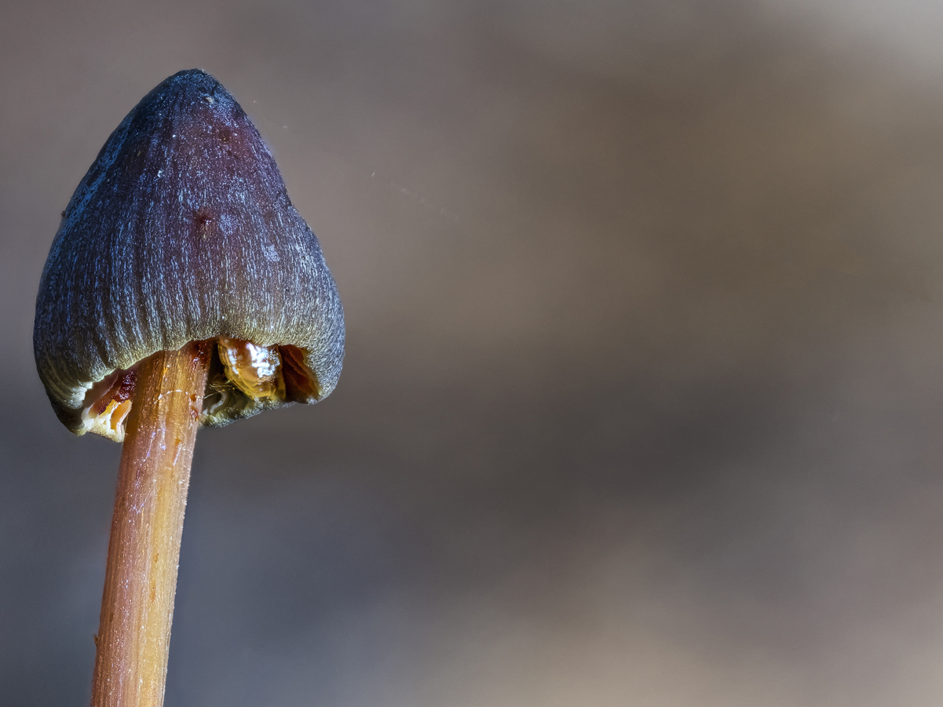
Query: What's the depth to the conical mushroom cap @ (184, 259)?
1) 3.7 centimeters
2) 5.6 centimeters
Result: 1
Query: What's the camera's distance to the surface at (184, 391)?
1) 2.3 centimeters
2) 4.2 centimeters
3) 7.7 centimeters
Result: 2
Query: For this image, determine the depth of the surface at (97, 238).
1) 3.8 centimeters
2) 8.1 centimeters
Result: 1
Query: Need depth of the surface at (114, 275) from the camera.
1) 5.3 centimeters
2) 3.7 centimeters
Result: 2
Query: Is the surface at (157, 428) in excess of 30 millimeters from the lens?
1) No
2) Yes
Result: 2
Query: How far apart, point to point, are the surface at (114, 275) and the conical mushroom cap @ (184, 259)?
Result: 0.3 centimeters.
